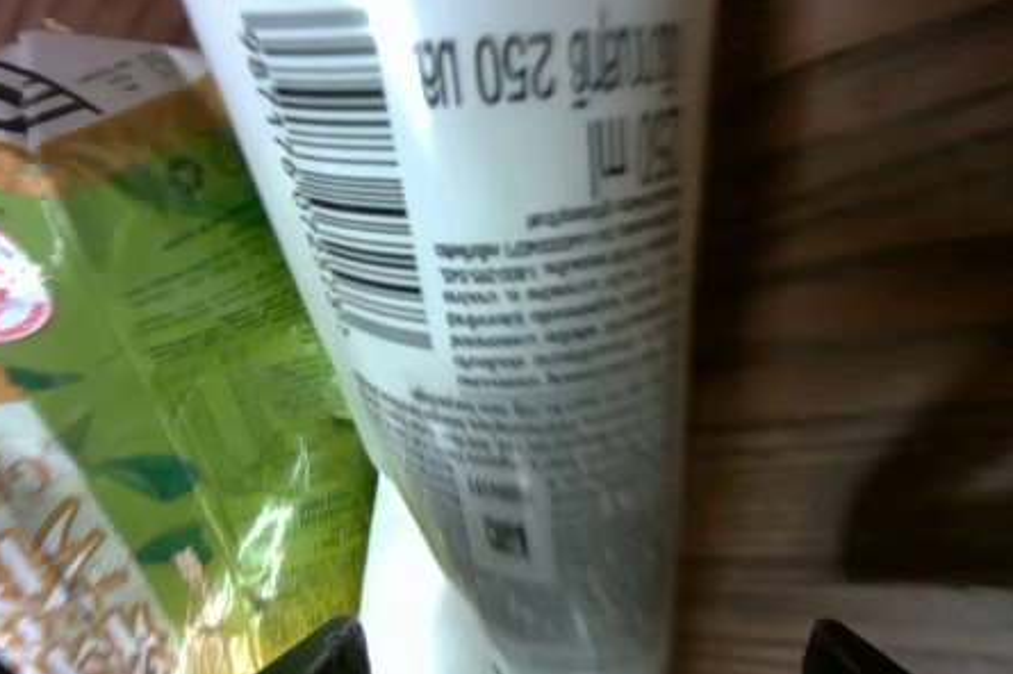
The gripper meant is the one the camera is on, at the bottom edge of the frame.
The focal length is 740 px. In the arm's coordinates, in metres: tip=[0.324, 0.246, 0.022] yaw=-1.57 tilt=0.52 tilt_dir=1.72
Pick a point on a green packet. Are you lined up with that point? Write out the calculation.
Green packet: pixel (119, 472)
Going straight down, the gripper lands at: (674, 529)
Offset right in the image ≈ -0.075 m
Offset up in the image ≈ 0.011 m
Image right, in the arm's axes = (cos(yaw), sin(yaw)) = (cos(-1.57), sin(-1.57)) = (0.001, -1.000)
Image up, in the arm's axes = (-sin(yaw), cos(yaw)) = (1.000, 0.001)
Move = offset right · image right + offset up · image up = -0.075 · (0.001, -1.000) + 0.011 · (1.000, 0.001) = (0.011, 0.075) m
Target = tip + move = (0.324, 0.246) + (0.011, 0.075) = (0.335, 0.321) m
Distance to move = √(0.011² + 0.075²) = 0.076 m
Lined up (within 0.02 m)? 0.076 ≥ 0.02, so no
